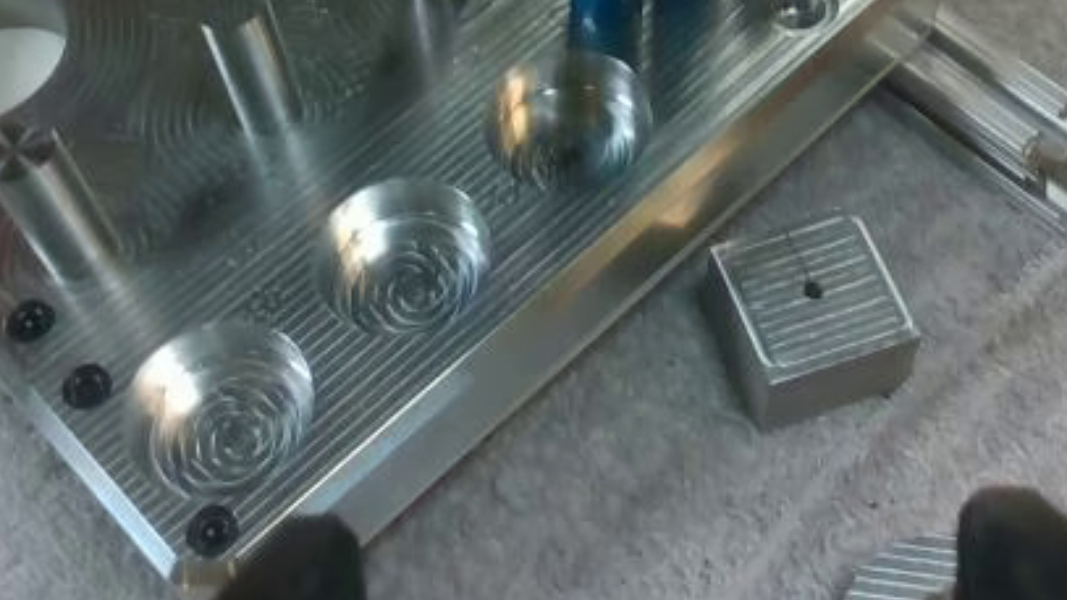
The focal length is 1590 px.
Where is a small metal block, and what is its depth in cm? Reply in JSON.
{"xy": [816, 336], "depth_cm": 37.9}
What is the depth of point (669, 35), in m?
0.394
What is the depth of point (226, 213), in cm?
37.2
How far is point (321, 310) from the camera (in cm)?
35.7
